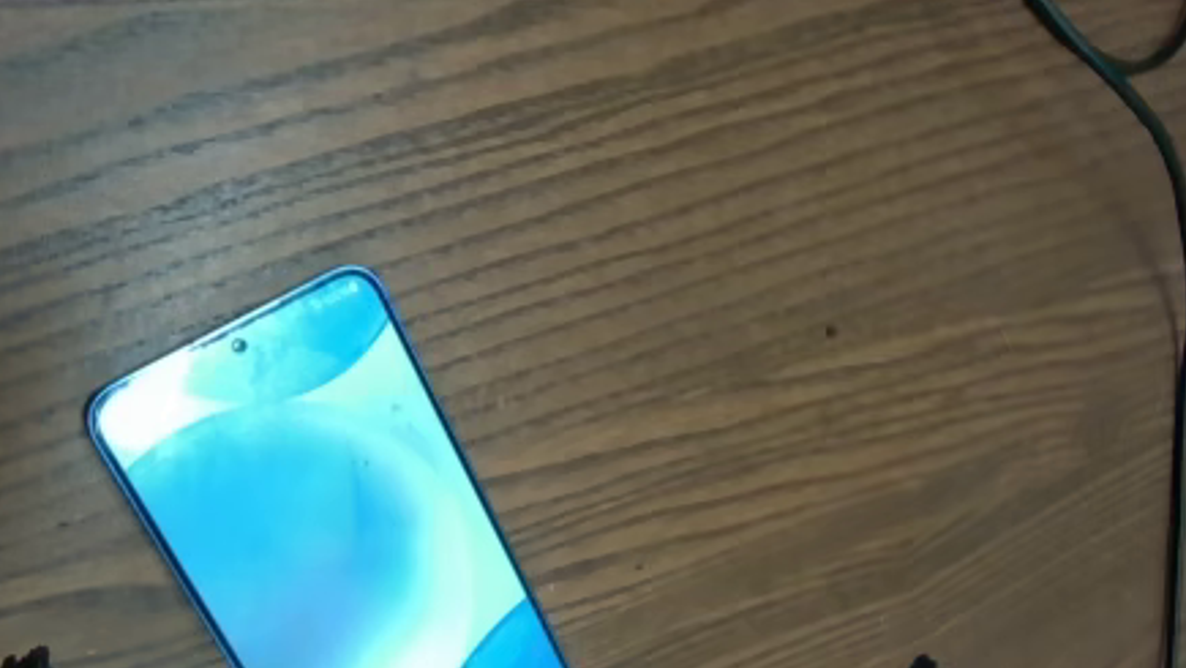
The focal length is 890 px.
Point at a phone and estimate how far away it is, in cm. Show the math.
Pixel: (274, 434)
Edge pixels: (229, 662), (493, 520)
Apparent size = sqrt((493 - 229)^2 + (662 - 520)^2) = 300 px
Actual size ≈ 7.4 cm
Depth = focal length * actual size / apparent size = 890 * 7.4 / 300 = 22.0 cm
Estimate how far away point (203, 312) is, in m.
0.21
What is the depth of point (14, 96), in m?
0.19
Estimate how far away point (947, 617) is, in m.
0.33
